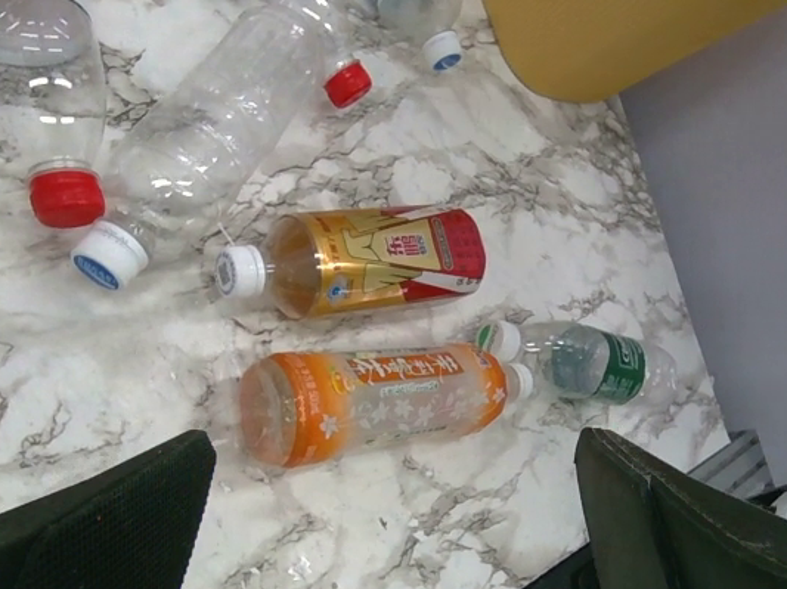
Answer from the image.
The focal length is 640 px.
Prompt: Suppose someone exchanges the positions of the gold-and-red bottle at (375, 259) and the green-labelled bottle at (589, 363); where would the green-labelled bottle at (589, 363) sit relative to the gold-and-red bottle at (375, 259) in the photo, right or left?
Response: Left.

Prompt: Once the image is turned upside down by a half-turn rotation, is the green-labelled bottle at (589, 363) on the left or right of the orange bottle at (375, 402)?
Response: Left.

